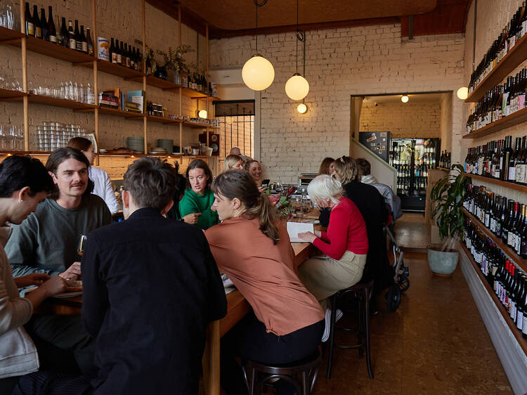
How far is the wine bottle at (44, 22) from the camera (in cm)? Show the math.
Edges: (43, 8), (45, 40)
True size ≈ 37.7 cm
Size in the image = √((45 - 43)² + (40 - 8)²) = 32 px
Focal length ≈ 390 px
Distance from the camera = focal length × true size / size in the image = 390 × 37.7 / 32 = 459.5 cm
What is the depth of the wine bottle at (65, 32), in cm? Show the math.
Edges: (64, 17), (64, 46)
True size ≈ 35.3 cm
Size in the image = 46 - 17 = 29 px
Distance from the camera = focal length × true size / size in the image = 390 × 35.3 / 29 = 474.7 cm
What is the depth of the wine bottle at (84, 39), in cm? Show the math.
Edges: (83, 25), (85, 52)
True size ≈ 33.9 cm
Size in the image = √((85 - 83)² + (52 - 25)²) = 27 px
Distance from the camera = focal length × true size / size in the image = 390 × 33.9 / 27 = 489.7 cm
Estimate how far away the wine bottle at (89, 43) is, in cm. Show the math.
Edges: (88, 28), (90, 55)
True size ≈ 35.1 cm
Size in the image = √((90 - 88)² + (55 - 28)²) = 27 px
Distance from the camera = focal length × true size / size in the image = 390 × 35.1 / 27 = 507.0 cm
